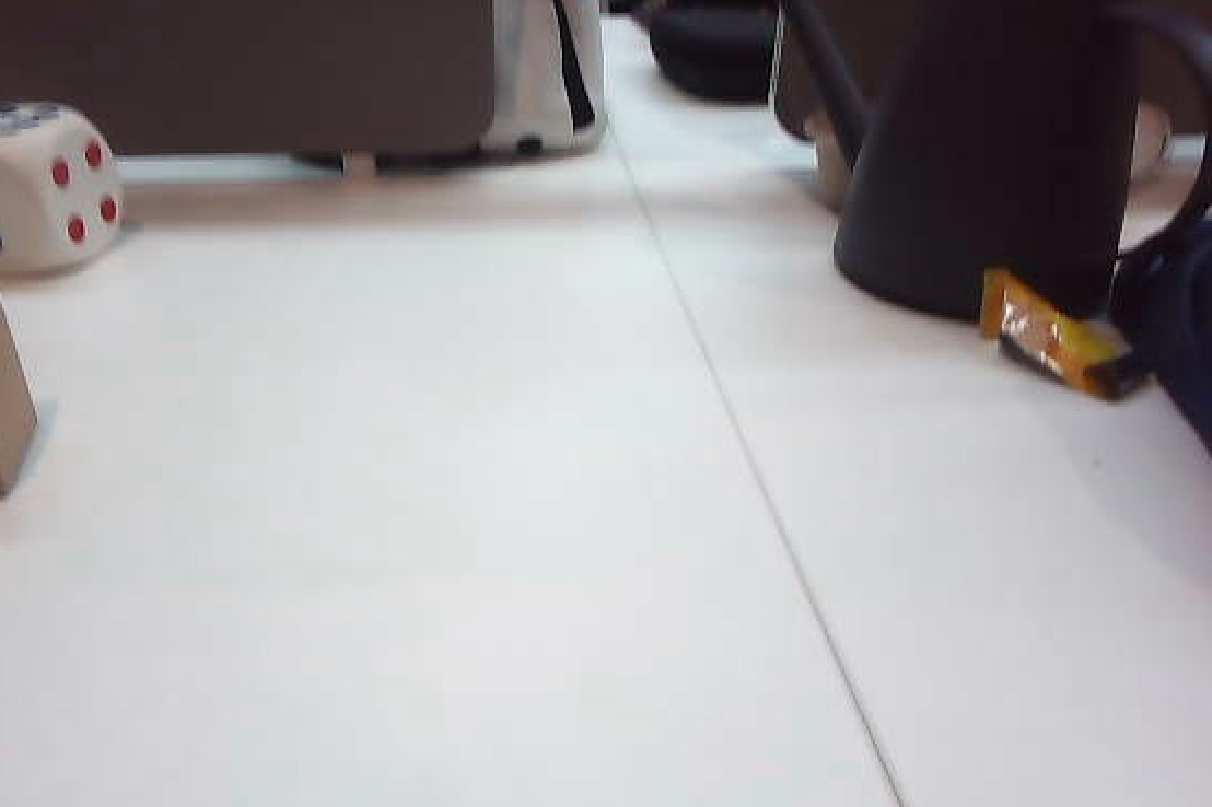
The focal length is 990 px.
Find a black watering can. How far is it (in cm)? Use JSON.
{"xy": [1007, 125], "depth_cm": 48.0}
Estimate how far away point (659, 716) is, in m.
0.291
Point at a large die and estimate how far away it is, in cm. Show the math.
Pixel: (20, 182)
Opposite edges: (19, 103), (19, 274)
Size in pixels = 274 - 103 = 171 px
True size ≈ 10.3 cm
Depth = focal length * true size / size in pixels = 990 * 10.3 / 171 = 59.6 cm
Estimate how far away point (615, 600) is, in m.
0.334
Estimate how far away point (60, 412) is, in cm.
44.7
